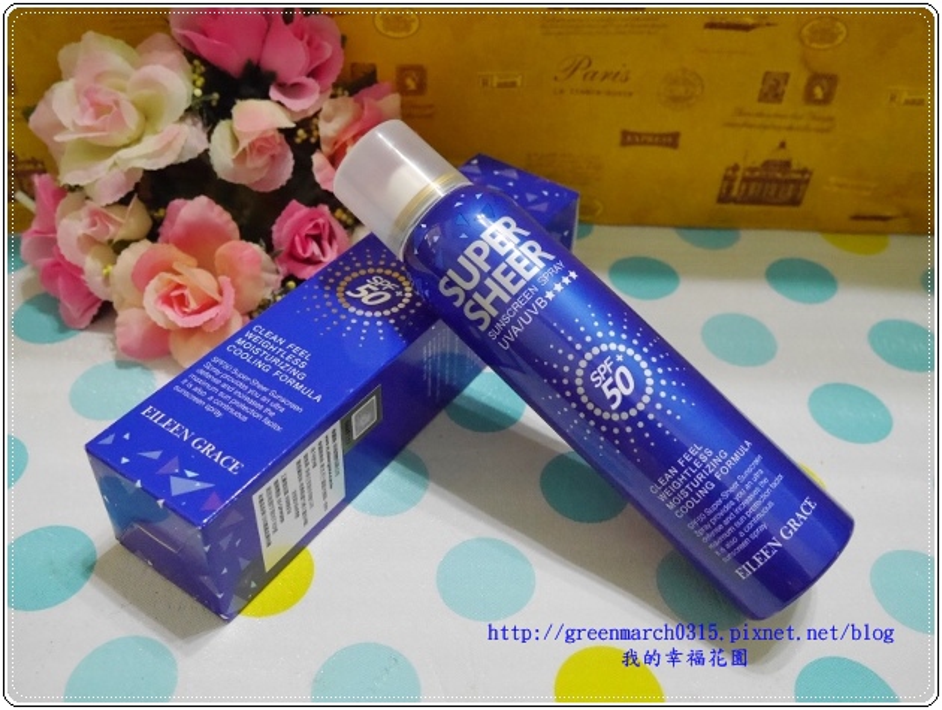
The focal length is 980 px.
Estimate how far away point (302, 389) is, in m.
0.331
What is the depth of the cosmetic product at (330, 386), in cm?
35.5
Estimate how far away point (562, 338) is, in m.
0.290
